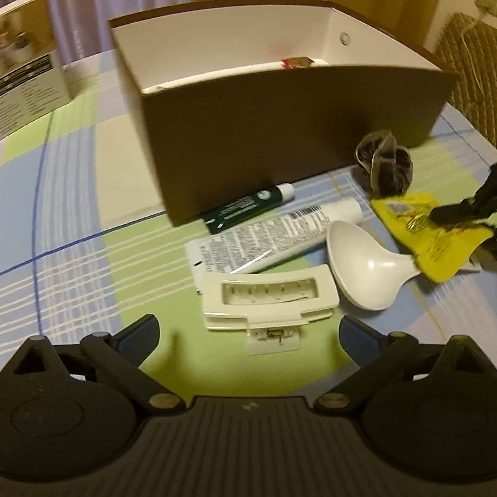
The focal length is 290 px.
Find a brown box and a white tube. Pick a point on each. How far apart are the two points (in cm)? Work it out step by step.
Brown box: at (228, 125), depth: about 17.0 cm
White tube: at (251, 247), depth: about 21.3 cm
Offset in the image plane: about 7.9 cm
Depth offset = 21.3 - 17.0 = 4.3 cm
Distance = sqrt(offset in the image plane^2 + depth offset^2) = sqrt(7.9^2 + 4.3^2) = 9.0 cm
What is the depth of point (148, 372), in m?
0.170
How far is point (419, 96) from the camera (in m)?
0.225
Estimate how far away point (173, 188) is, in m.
0.195
